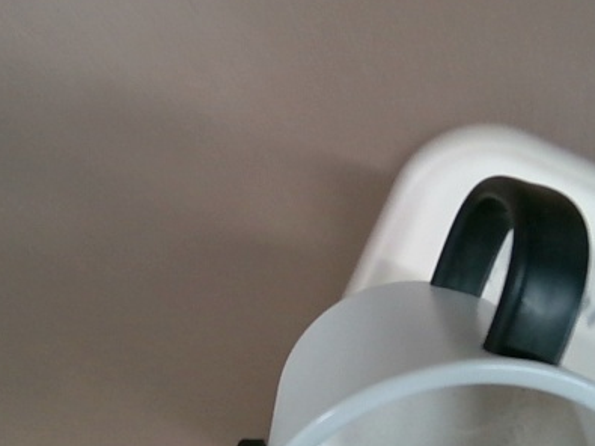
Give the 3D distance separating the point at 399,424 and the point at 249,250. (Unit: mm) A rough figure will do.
97 millimetres.
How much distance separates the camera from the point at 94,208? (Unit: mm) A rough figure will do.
252 millimetres.
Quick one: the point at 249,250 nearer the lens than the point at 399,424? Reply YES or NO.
NO.
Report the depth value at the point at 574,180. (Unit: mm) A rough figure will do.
217 millimetres.
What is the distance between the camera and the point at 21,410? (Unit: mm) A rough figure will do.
269 millimetres.
